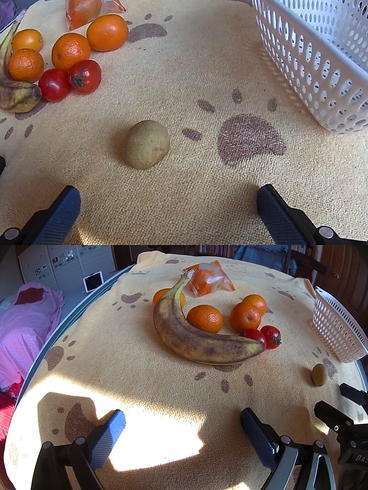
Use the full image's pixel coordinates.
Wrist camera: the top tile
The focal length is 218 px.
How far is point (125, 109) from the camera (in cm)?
16.0
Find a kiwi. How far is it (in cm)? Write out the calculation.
Location: (148, 144)
Endpoints: (142, 170), (152, 120)
Span in pixels = √((152 - 142)² + (170 - 120)²) = 51 px
Real span ≈ 2.9 cm
Distance from the camera = focal length · real span / span in pixels = 218 · 2.9 / 51 = 12.4 cm
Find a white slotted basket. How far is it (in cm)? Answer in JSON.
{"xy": [341, 44], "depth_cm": 17.3}
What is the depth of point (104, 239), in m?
0.10
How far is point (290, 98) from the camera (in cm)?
14.9
